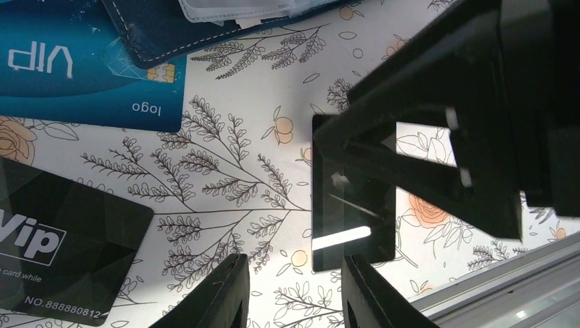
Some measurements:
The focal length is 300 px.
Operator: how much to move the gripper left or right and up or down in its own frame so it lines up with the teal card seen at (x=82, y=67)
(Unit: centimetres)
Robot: 8.9 cm left, then 5.6 cm up
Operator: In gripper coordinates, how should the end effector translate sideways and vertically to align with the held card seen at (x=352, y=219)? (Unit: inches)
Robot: 1.2 in right, then 1.1 in down
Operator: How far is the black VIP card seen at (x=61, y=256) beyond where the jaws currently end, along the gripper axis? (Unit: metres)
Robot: 0.019 m
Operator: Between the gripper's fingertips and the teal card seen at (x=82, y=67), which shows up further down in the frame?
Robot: The gripper's fingertips
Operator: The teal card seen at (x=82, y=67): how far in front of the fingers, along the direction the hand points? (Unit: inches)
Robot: 2.1 in
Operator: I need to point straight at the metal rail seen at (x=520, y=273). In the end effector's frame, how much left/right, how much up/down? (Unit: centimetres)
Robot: 16.5 cm right, then 9.3 cm down
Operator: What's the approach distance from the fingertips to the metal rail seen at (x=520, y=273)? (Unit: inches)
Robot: 3.6 in
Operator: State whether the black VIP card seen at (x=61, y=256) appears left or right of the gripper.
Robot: Left
